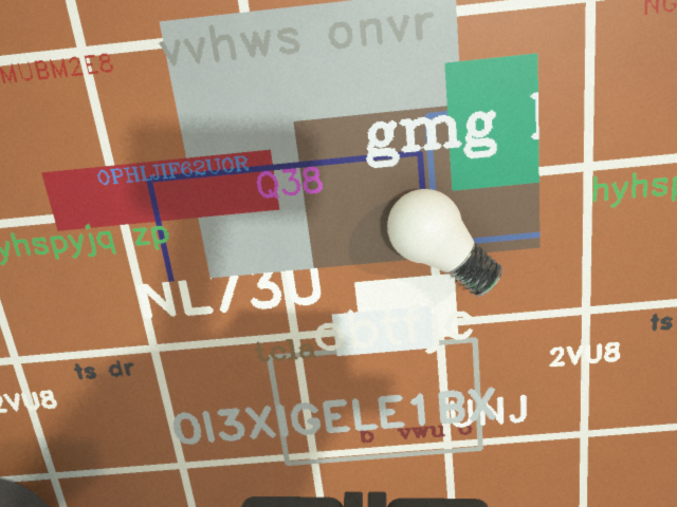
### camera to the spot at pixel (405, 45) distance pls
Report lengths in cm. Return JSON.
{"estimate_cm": 20.1}

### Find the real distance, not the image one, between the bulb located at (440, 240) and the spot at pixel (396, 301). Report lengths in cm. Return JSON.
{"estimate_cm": 4.1}

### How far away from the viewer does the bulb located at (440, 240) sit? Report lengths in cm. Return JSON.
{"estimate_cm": 19.8}

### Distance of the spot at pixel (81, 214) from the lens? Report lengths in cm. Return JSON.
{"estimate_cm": 22.6}

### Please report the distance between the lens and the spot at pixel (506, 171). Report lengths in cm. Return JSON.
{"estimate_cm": 21.3}

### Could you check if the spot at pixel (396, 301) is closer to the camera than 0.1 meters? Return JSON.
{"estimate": false}

